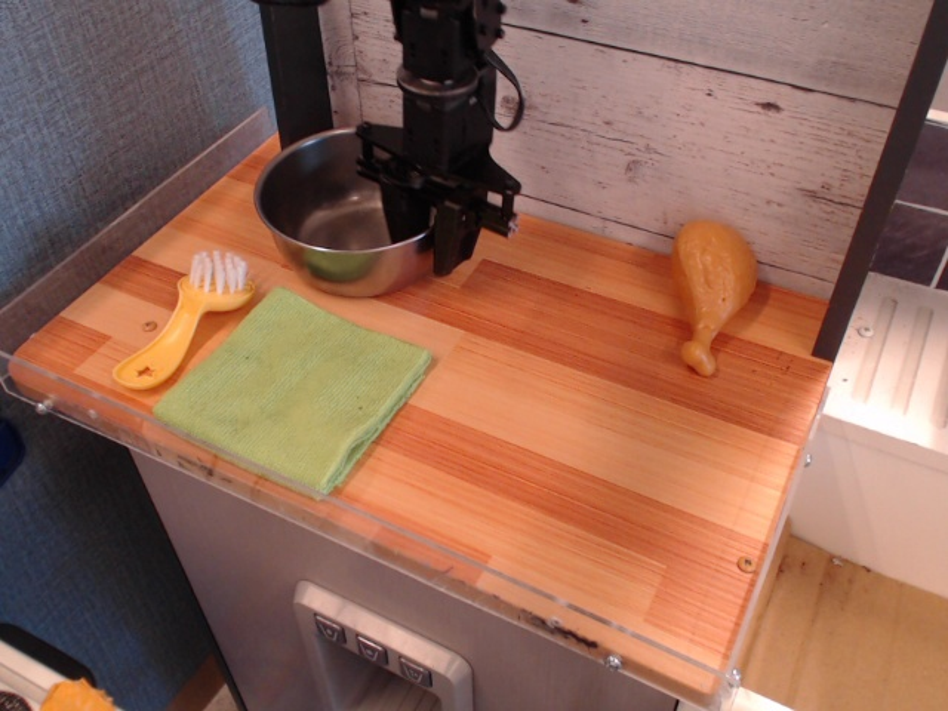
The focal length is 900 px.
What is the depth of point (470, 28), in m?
0.42
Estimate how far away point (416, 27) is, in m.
0.42
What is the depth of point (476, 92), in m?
0.45
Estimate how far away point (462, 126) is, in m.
0.46
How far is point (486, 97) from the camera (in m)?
0.46
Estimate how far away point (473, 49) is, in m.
0.43
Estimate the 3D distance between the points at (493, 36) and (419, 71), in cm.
4.1
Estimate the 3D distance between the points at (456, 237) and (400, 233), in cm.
4.3
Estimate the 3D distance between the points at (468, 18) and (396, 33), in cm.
3.7
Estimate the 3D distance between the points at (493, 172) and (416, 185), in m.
0.05
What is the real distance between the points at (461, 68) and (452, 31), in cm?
2.2
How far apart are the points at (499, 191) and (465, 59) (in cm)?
6.5
